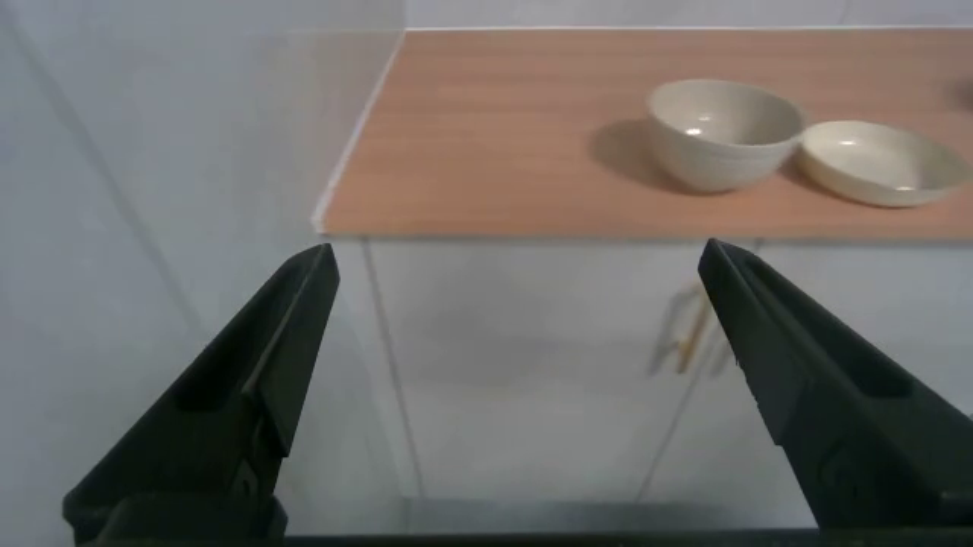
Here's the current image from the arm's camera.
To fit around the bowl located at (724, 128), the fingers should spread 14 cm.
The distance from the bowl located at (724, 128) to the gold handle located at (687, 347) is 25 cm.
